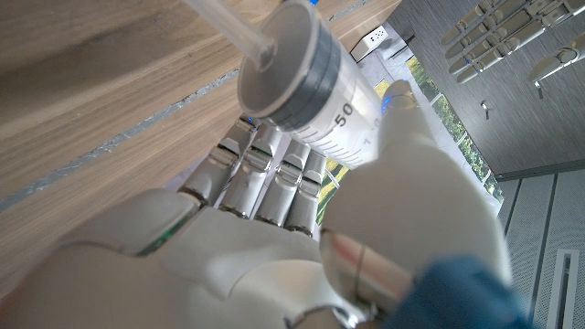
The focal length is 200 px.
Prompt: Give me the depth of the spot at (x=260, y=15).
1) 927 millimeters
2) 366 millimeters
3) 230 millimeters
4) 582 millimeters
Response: 3

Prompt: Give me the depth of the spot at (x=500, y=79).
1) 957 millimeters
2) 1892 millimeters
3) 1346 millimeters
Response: 3

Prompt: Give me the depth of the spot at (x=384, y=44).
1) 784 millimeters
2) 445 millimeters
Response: 1

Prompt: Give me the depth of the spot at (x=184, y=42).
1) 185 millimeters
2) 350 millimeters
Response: 1

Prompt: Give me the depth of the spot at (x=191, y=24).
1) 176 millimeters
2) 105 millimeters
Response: 1

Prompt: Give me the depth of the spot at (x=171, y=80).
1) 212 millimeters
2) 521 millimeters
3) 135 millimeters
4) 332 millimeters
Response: 1

